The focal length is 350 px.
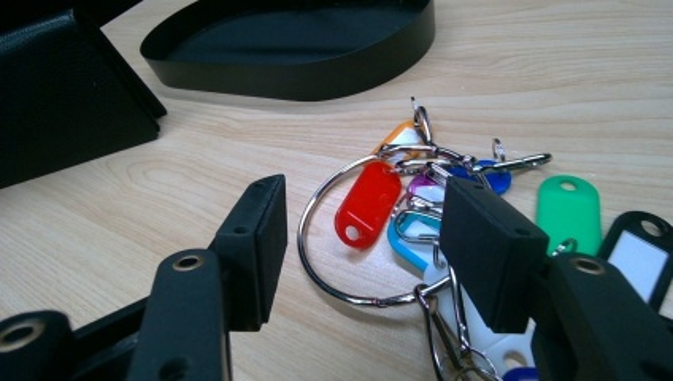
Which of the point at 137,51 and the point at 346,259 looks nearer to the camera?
the point at 346,259

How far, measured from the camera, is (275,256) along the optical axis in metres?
0.09

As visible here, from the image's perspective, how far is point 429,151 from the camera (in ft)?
0.56

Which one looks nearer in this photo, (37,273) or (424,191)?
(424,191)

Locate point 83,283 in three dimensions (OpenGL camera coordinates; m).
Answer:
(-0.139, -0.051, -0.189)

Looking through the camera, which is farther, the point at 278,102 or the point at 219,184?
the point at 278,102

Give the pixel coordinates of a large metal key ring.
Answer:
(302, 238)

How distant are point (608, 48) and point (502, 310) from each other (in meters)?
0.21

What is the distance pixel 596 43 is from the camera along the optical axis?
0.21m

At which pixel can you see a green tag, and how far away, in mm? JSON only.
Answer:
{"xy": [567, 210], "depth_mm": 139}

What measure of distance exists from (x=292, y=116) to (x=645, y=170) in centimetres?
19.3

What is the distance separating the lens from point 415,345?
0.412 feet

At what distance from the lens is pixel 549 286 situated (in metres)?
0.07

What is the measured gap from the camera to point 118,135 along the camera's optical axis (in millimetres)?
265

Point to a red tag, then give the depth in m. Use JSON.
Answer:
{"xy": [365, 202], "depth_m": 0.159}

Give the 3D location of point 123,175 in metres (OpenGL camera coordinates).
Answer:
(-0.155, 0.011, -0.250)

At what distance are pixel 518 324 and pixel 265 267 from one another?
2.25 inches

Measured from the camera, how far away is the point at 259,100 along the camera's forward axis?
268 millimetres

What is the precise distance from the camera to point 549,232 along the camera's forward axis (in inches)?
5.29

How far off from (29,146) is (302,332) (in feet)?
0.88
